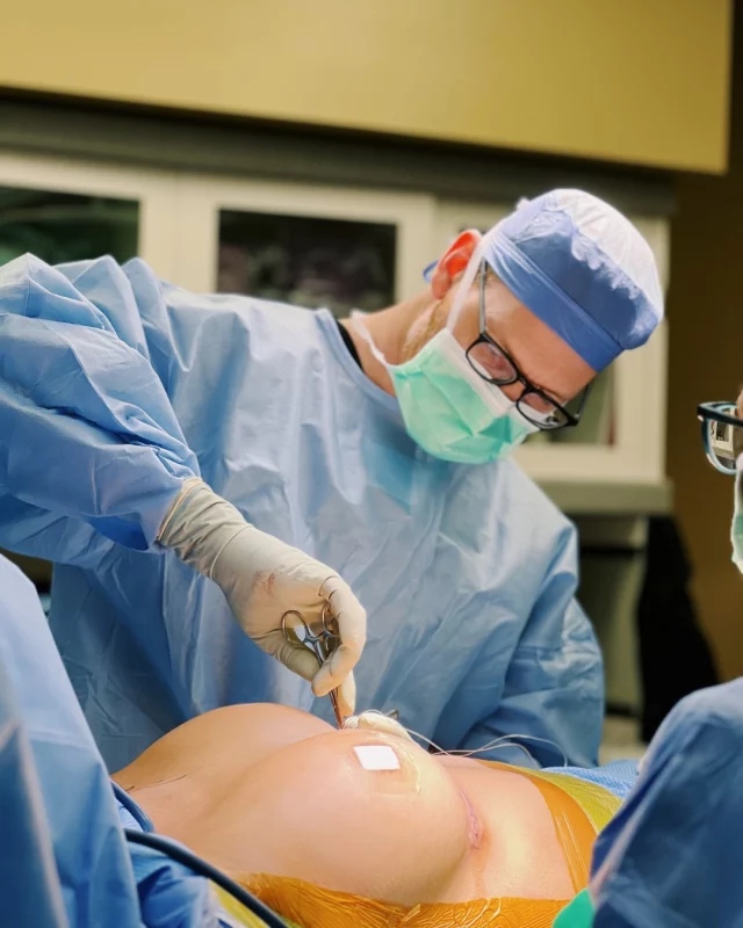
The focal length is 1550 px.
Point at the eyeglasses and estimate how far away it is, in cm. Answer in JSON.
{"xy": [512, 375], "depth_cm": 146.6}
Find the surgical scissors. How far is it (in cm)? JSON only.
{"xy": [316, 644], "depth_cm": 128.9}
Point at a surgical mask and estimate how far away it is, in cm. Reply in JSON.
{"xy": [454, 393], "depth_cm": 147.9}
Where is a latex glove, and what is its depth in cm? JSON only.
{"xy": [267, 586], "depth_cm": 124.3}
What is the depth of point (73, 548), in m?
1.32
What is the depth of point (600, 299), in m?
1.42
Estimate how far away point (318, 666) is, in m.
1.27
